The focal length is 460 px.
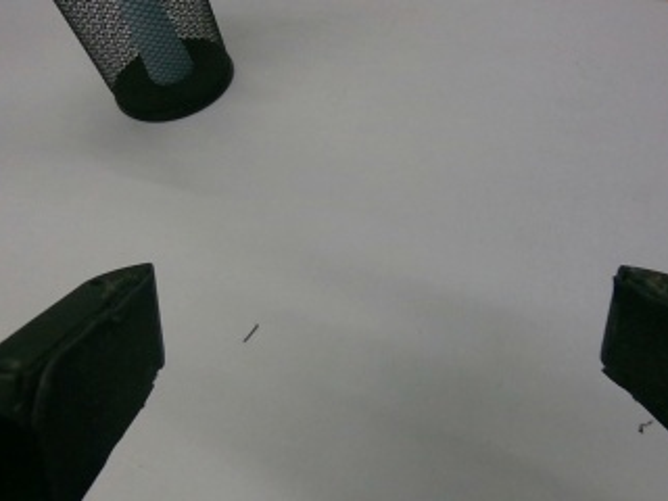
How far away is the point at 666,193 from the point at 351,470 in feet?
0.658

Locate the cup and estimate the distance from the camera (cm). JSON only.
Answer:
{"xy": [157, 55], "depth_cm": 26.3}

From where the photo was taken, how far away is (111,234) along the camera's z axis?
24.7 cm

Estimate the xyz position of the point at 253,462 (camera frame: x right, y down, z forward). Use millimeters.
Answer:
(-31, 82, 177)

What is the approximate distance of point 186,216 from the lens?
24.9cm

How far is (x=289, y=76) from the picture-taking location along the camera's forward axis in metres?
0.305

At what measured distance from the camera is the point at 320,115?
0.920ft

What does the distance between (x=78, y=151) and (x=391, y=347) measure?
0.766 feet

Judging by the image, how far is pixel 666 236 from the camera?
20.9 cm

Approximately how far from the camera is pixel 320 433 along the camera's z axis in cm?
18.0

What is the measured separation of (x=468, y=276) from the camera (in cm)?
20.9

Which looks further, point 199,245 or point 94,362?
point 199,245

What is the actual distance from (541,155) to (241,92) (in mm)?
191

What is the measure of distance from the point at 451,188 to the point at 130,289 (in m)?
0.193

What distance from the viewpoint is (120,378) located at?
7.1 cm

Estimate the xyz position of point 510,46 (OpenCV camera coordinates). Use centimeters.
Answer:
(11.6, -13.4, 29.6)

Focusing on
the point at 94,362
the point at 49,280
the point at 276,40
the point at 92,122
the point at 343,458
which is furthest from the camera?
the point at 276,40

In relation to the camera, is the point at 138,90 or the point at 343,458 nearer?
the point at 343,458
